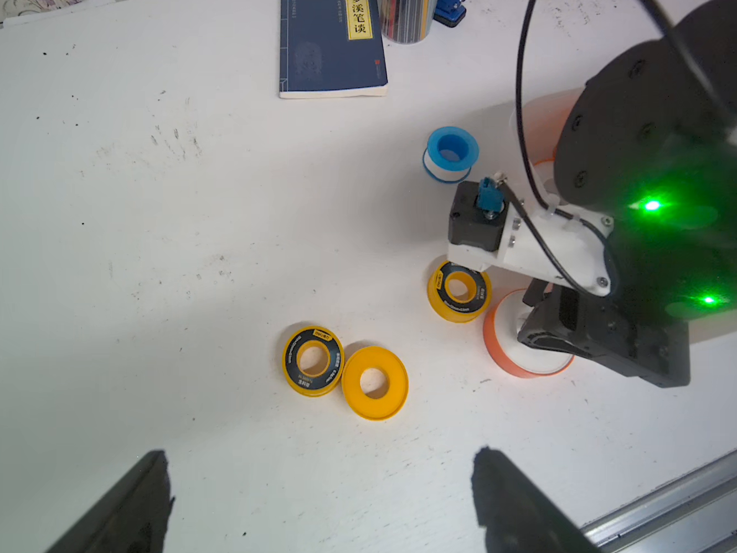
[request] Could you work out how far sideways the hand has to go to line up with the blue-and-white roll? In cm, please. Round it.
[reply] right by 13 cm
[request] How much does the wrist need to advance for the fingertips to be even with the blue-and-white roll? In cm, please. Round it.
[reply] roughly 36 cm
